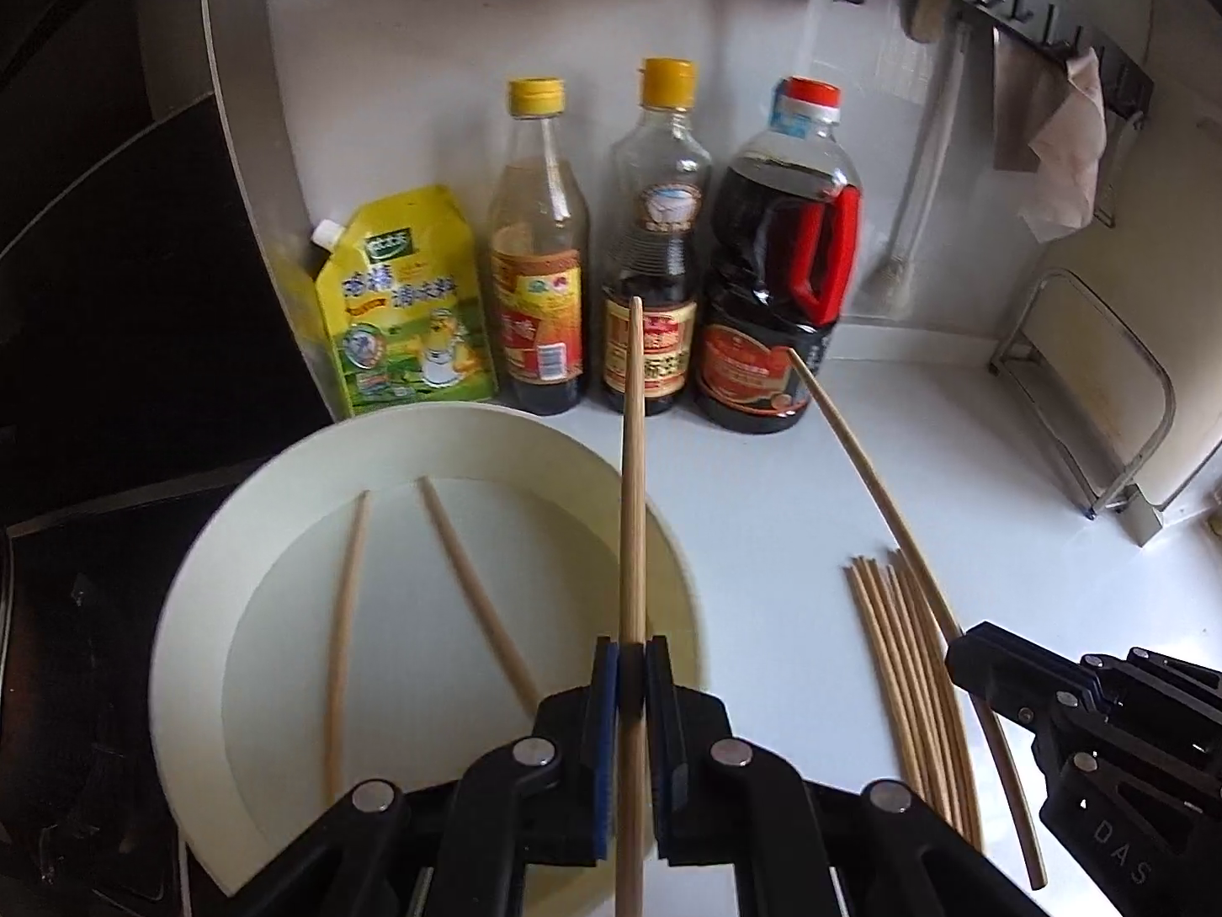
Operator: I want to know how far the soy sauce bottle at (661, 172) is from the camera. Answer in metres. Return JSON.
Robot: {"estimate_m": 0.242}
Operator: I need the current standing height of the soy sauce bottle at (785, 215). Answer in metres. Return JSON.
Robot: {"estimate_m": 0.245}
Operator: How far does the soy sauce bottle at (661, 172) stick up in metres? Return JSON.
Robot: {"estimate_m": 0.245}
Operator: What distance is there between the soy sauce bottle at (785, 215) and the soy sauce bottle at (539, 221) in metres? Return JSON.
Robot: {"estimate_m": 0.147}
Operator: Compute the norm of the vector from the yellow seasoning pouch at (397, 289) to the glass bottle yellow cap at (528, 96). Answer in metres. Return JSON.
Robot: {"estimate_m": 0.178}
